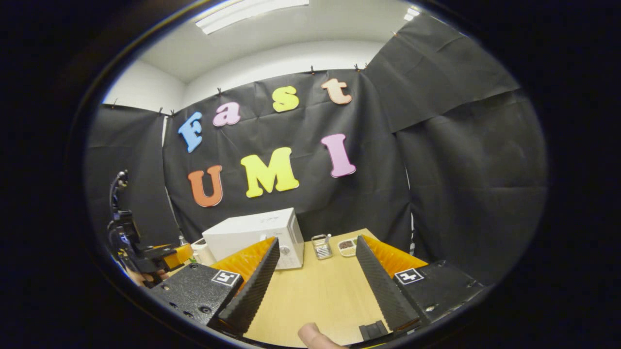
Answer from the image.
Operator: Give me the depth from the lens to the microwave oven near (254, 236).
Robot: 21.2 inches
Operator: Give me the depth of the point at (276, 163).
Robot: 38.0 inches
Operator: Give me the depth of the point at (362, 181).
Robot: 38.1 inches
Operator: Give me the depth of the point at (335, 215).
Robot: 37.5 inches
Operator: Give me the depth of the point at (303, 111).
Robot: 38.8 inches
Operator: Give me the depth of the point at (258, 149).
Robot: 37.9 inches
